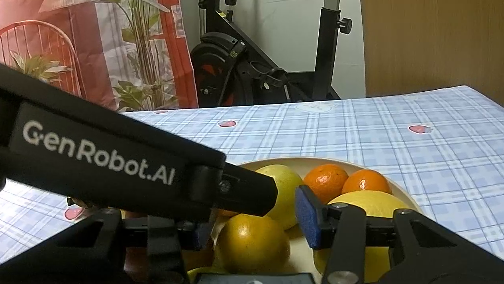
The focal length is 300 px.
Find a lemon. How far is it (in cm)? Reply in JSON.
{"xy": [287, 180], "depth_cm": 19.8}
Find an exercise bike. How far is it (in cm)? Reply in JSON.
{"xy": [233, 70], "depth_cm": 128.3}
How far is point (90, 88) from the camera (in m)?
0.998
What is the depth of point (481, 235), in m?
0.159
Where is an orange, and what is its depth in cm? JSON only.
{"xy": [364, 180], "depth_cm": 18.9}
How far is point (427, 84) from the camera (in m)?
0.522
